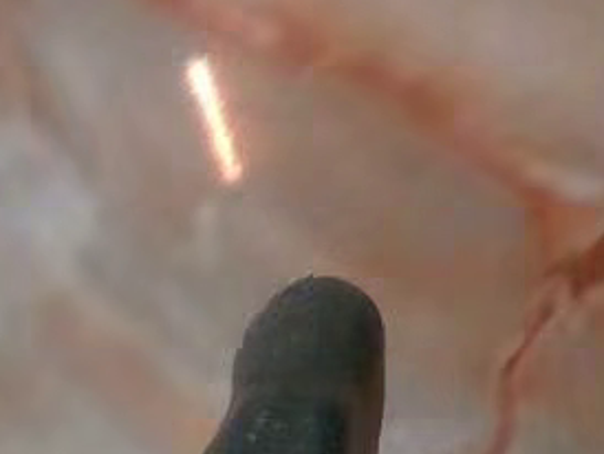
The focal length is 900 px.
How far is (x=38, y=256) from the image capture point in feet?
0.844

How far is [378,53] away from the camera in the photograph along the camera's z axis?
18.4cm

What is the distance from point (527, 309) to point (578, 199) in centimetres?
3.0

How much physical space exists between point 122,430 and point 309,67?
13.8 centimetres

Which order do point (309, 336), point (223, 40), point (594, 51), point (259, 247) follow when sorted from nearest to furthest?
point (309, 336) < point (594, 51) < point (223, 40) < point (259, 247)

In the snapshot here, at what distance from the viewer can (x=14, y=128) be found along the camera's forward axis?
240 mm

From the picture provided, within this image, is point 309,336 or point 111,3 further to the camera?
point 111,3

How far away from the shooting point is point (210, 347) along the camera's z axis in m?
0.245

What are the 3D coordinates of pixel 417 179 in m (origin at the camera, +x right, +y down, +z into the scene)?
(0.025, -0.010, 0.193)

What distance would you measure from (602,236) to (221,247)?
0.307 feet

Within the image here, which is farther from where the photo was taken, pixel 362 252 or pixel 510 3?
pixel 362 252

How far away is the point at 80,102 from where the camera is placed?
0.743 ft

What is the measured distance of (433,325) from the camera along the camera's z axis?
209 mm

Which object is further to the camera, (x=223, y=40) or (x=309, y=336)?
(x=223, y=40)

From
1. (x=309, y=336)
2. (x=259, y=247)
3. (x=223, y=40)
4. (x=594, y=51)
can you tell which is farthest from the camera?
(x=259, y=247)

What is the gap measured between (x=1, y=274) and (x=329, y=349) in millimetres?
199

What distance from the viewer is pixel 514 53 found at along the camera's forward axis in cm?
17.1

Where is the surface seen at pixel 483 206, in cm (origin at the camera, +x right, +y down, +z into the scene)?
(3.8, -0.4, 18.9)

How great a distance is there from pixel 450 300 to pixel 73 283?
0.108 m

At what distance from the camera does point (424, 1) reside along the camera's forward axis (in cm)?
17.5

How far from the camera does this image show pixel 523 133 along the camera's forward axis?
0.177 meters

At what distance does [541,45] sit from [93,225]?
0.417 ft

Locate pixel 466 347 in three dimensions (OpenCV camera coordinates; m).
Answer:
(0.038, 0.028, 0.208)
